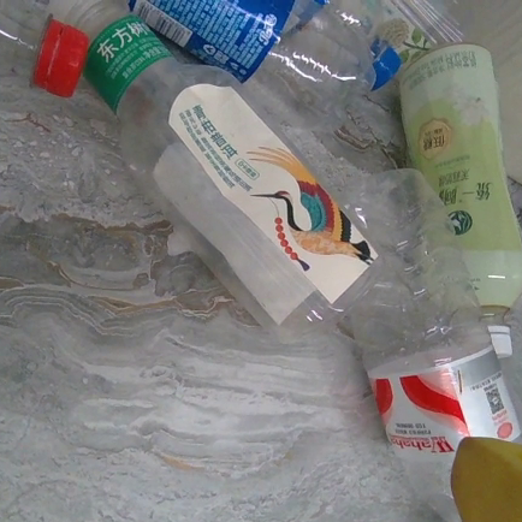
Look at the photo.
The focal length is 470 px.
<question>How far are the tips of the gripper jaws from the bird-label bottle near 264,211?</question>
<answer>It's 13.7 cm.</answer>
